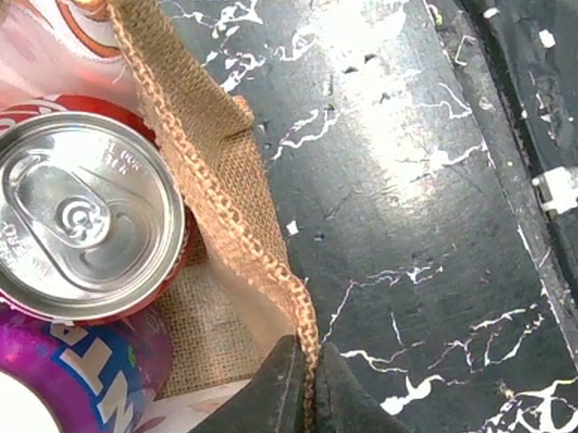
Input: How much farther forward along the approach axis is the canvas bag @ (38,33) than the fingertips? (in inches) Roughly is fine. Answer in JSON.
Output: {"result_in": 2}
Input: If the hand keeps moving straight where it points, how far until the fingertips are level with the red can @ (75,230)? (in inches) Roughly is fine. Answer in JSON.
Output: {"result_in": 1}
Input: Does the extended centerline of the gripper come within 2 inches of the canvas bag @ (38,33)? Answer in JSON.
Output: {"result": false}
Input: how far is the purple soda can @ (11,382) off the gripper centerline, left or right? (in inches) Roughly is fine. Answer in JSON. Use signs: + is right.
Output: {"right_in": -3}
